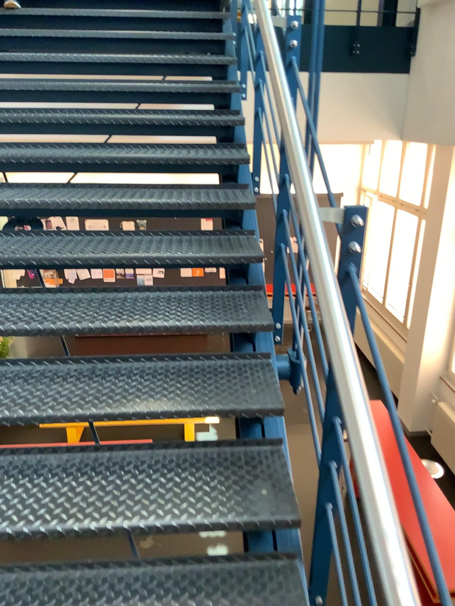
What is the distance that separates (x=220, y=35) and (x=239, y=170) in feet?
4.79

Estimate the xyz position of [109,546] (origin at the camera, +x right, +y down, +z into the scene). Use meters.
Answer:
(-0.32, 0.68, 1.36)

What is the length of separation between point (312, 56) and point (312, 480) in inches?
52.2

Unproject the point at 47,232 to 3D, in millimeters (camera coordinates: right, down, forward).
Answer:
(-774, -278, 2174)

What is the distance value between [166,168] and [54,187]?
561 millimetres

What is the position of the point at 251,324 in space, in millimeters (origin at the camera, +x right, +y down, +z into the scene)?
(91, 103, 1856)

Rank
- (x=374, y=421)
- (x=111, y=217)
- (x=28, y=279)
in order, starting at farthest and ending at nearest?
1. (x=111, y=217)
2. (x=28, y=279)
3. (x=374, y=421)

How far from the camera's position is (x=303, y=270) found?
1618mm

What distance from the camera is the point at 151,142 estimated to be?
8.82ft

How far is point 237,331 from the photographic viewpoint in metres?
1.90

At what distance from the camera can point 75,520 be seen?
4.46 feet

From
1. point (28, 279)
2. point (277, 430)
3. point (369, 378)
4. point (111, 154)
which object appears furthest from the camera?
point (111, 154)

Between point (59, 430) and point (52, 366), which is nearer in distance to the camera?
point (59, 430)

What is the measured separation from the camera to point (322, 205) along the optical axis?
129 cm

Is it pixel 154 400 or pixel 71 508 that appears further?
pixel 154 400

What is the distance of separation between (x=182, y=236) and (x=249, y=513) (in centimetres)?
119

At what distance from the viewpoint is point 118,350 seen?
5.95 feet

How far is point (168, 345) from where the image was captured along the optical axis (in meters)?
1.84

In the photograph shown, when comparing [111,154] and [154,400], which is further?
[111,154]

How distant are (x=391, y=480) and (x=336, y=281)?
0.56m

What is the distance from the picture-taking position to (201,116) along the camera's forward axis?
114 inches

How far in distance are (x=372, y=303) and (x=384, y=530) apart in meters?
0.61

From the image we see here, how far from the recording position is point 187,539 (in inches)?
53.6
